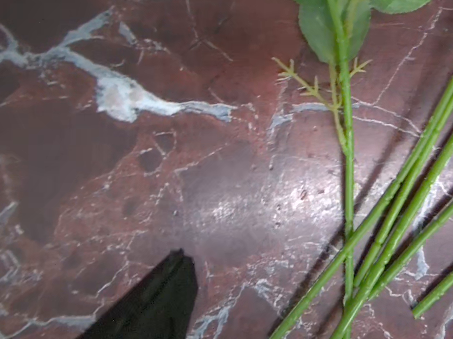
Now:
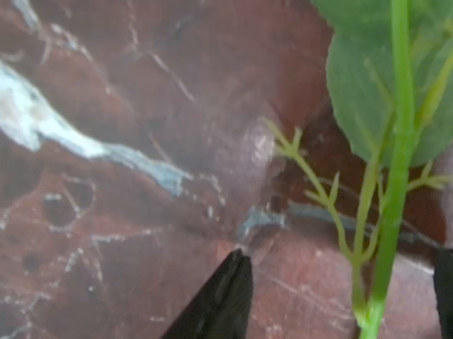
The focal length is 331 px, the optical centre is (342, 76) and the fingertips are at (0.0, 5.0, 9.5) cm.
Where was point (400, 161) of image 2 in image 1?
[343, 57]
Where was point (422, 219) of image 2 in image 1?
[360, 93]
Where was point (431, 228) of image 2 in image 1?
[365, 96]
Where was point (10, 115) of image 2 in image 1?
[115, 103]
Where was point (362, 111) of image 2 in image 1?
[320, 41]
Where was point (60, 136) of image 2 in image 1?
[151, 106]
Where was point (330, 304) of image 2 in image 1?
[327, 159]
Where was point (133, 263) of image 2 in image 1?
[203, 179]
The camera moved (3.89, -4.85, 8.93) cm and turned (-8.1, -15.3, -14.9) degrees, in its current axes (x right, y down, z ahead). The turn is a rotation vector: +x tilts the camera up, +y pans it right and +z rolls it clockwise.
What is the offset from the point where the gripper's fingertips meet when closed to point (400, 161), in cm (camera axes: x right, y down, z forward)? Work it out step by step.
Same point in image 1: (343, 57)
Lens distortion: small
With the camera's turn undone = (343, 57) rotated by (8.1, 15.3, 14.9) degrees = (445, 21)
Shift in y = 21 - 161 = -140 px
Pixels from centre = 21 - 76 = -55 px
Depth = (focal length × move down - pixels from centre × move ahead) / shift = (331 × (-4.85) - (-55) × 8.93) / (-140) = (-1605.35 - (-491.15)) / (-140) = -1114.2 / (-140) = 8.0 cm
Right of the camera ≈ 1.4 cm
Down from the camera ≈ 1.9 cm
From the fingertips = (right, down, depth) - fingertips = (1.4, 1.9, 8.0) - (0.0, 5.0, 9.5) = (1.4, -3.1, -1.5) cm
Between the fingers? no
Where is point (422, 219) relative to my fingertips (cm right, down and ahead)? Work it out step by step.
Same point in image 1: (360, 93)
Lens distortion: small
With the camera's turn undone = (360, 93) rotated by (8.1, 15.3, 14.9) degrees = (452, 62)
Shift in y = 62 - 219 = -157 px
Pixels from centre = 62 - 76 = -14 px
Depth = (focal length × move down - pixels from centre × move ahead) / shift = (331 × (-4.85) - (-14) × 8.93) / (-157) = (-1605.35 - (-125.02)) / (-157) = -1480.33 / (-157) = 9.4 cm
Right of the camera ≈ 2.3 cm
Down from the camera ≈ 3.8 cm
From the fingertips = (right, down, depth) - fingertips = (2.3, 3.8, 9.4) - (0.0, 5.0, 9.5) = (2.3, -1.2, -0.1) cm
Between the fingers? maybe
